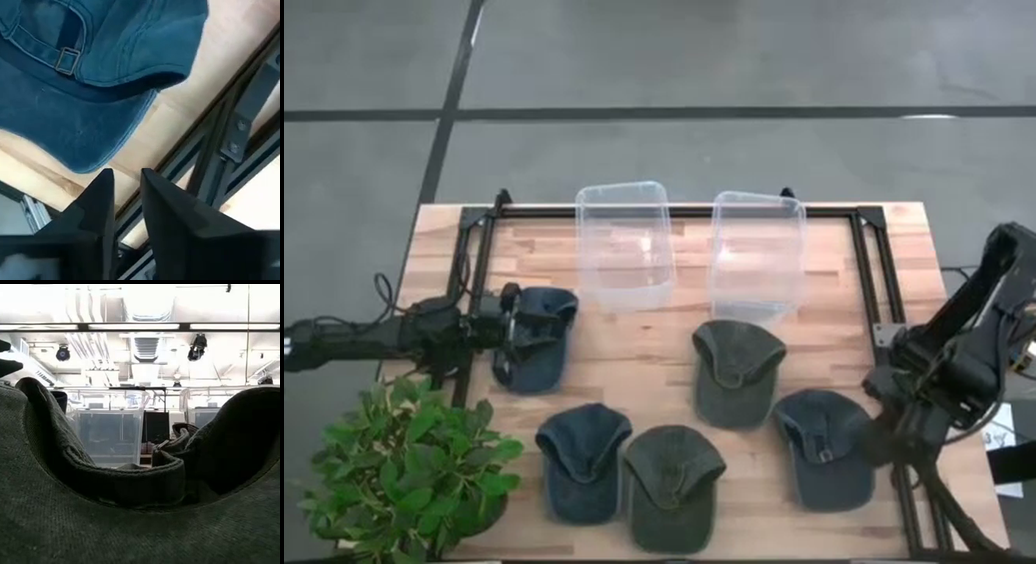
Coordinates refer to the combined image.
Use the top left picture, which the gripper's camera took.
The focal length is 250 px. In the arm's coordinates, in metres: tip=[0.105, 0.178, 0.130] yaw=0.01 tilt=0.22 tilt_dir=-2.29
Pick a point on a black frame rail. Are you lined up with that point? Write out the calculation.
Black frame rail: at (249, 117)
Where the gripper would land: (142, 83)
Error right in the picture: about 0.081 m
Error up in the picture: about -0.009 m
Picture right, in the arm's axes = (cos(yaw), sin(yaw)) = (cos(0.01), sin(0.01)) = (1.000, 0.010)
Picture up, in the arm's axes = (-sin(yaw), cos(yaw)) = (-0.010, 1.000)
Move = error right * picture right + error up * picture up = 0.081 * (1.000, 0.010) + (-0.009) * (-0.010, 1.000) = (0.081, -0.008) m
Goal = tip + move = (0.105, 0.178) + (0.081, -0.008) = (0.186, 0.170) m
Length of the move = sqrt(0.081^2 + (-0.008)^2) = 0.081 m
Lined up (within 0.02 m)? 0.081 >= 0.02, so no
